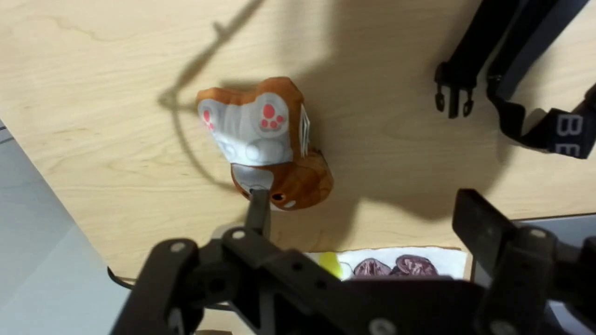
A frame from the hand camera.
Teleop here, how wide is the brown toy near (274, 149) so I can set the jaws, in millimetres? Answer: 74 mm
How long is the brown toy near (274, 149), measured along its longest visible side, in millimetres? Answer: Approximately 106 mm.
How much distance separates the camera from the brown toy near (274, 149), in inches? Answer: Depth: 10.3 in.
